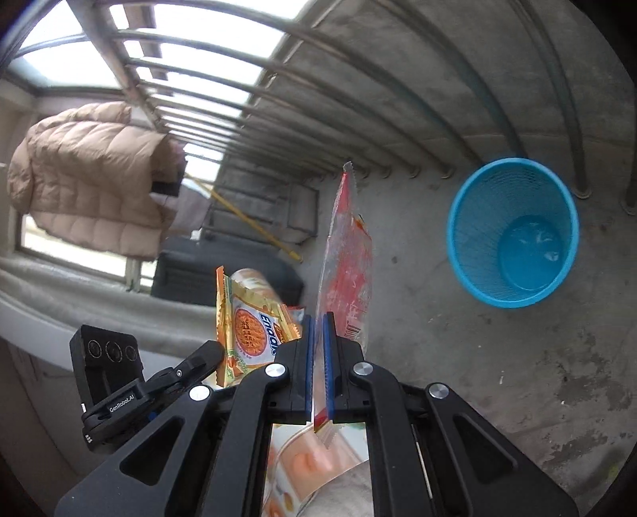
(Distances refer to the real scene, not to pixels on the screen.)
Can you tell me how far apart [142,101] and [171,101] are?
0.135 meters

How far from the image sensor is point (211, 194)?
1.330m

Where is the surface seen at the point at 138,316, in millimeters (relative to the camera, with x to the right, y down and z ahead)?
(-874, 263, 948)

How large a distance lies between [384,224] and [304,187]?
0.670 metres

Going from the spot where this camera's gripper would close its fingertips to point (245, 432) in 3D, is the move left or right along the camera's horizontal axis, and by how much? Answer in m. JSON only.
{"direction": "left", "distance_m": 0.019}

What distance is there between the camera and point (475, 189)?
38.1cm

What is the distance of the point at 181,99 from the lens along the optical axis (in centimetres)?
78.2

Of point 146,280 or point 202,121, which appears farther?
point 146,280

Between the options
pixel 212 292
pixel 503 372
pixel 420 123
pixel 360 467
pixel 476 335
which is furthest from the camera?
pixel 212 292

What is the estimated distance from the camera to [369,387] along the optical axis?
6.9 cm

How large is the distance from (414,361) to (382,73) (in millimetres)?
728

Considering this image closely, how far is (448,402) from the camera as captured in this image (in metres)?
0.057

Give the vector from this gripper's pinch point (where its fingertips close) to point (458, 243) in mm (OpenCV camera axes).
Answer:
(263, -72, 272)

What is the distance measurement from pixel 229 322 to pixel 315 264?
113.5 cm

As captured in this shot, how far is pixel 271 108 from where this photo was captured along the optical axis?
0.800 m

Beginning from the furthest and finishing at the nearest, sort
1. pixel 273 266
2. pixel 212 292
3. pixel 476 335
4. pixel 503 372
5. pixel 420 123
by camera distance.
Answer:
pixel 273 266
pixel 212 292
pixel 420 123
pixel 476 335
pixel 503 372

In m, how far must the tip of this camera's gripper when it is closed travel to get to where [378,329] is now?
0.741

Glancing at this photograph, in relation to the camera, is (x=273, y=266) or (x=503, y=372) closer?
(x=503, y=372)

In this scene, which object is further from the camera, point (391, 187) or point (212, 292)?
point (212, 292)

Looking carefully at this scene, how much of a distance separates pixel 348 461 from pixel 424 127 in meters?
0.858

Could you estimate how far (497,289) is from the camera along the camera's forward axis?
369 mm

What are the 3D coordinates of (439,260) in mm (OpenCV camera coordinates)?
(356, -7, 650)

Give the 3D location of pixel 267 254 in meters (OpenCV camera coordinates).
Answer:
(-0.297, -0.048, 1.459)

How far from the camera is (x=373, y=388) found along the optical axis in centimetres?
6.7

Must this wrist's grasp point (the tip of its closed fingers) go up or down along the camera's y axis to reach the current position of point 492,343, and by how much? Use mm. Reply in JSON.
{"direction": "down", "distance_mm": 157}

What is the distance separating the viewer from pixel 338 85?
589 mm

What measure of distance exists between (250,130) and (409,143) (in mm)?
833
